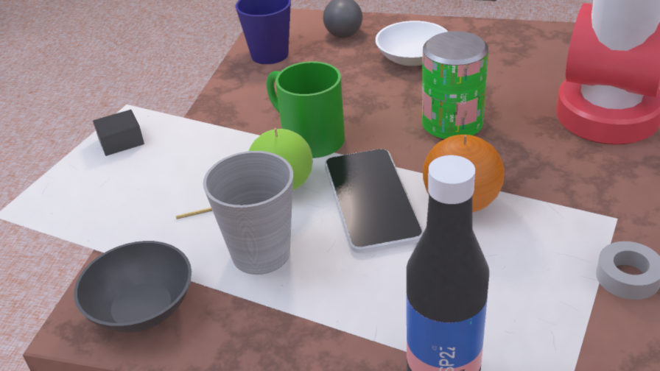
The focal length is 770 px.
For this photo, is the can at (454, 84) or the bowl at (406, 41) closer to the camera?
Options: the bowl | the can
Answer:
the can
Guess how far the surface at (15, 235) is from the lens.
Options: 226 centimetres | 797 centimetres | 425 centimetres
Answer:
226 centimetres
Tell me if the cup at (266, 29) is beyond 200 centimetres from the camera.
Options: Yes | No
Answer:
No
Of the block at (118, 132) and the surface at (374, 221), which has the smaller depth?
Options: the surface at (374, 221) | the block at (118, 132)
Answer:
the surface at (374, 221)
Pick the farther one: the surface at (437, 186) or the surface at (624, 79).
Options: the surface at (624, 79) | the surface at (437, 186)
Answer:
the surface at (624, 79)
